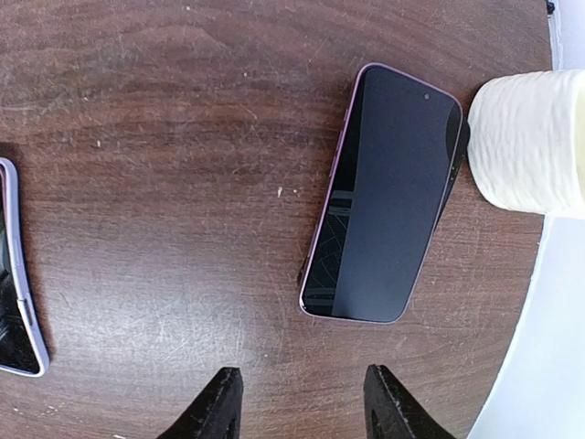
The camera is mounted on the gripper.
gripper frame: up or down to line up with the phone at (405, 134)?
Up.
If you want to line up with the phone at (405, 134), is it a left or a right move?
Right.
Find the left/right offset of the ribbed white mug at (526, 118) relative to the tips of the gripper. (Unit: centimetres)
Right: 12.9 centimetres.
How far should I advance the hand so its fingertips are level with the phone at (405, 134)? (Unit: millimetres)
105 millimetres.
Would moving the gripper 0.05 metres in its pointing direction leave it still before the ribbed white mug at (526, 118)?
Yep.
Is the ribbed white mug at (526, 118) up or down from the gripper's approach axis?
Up.
